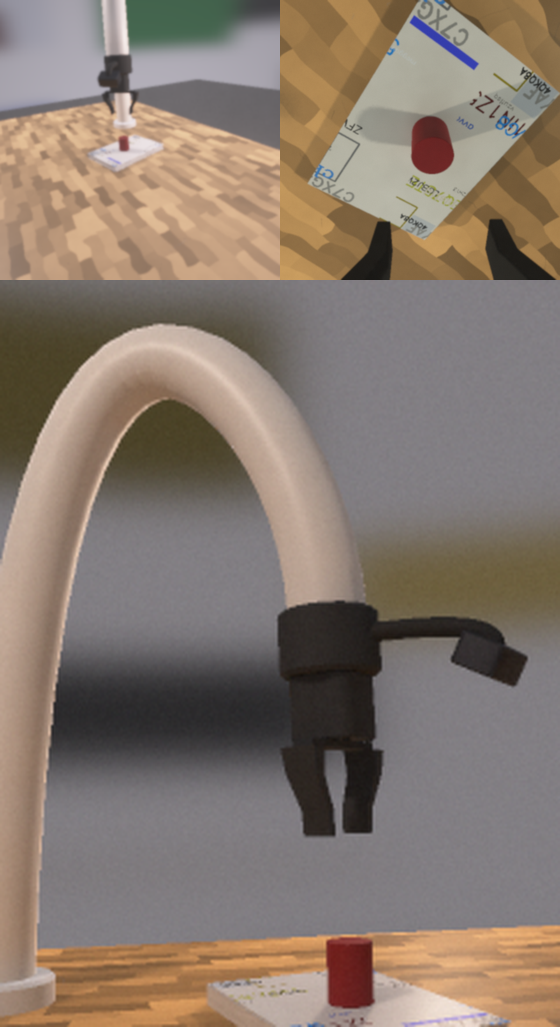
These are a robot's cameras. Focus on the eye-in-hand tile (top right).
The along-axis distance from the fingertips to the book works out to 11.2cm.
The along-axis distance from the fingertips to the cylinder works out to 7.1cm.
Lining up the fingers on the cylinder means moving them 0.1cm to the left and 1.2cm up.
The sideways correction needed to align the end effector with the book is 1.1cm to the right.
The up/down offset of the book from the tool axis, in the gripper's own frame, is 4.1cm up.
